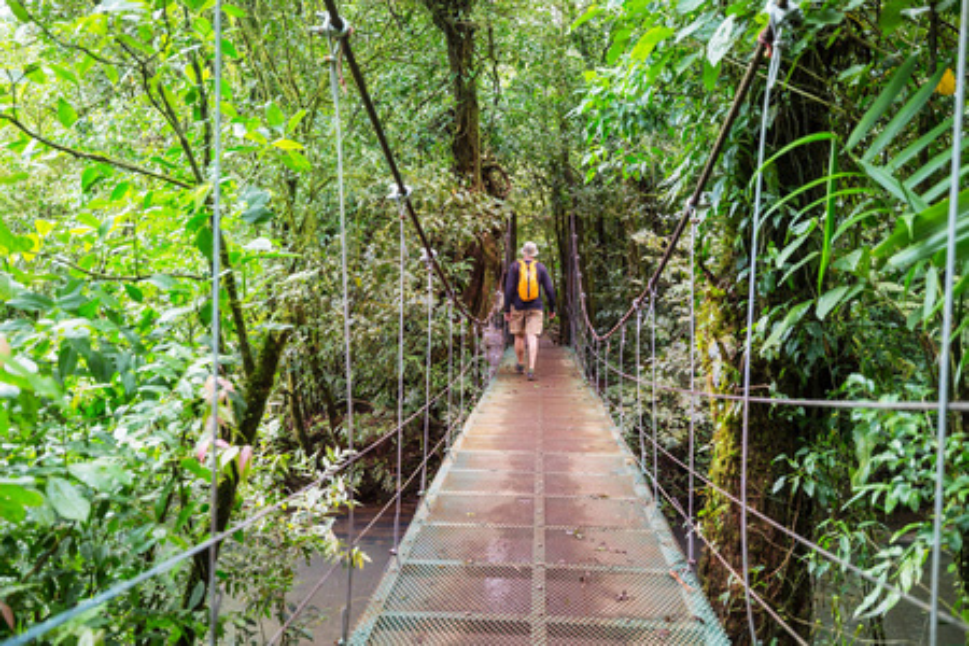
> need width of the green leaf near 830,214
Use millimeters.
33 millimeters
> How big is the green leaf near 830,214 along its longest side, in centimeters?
46.7 centimeters
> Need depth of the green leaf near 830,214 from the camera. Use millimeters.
2450 millimeters
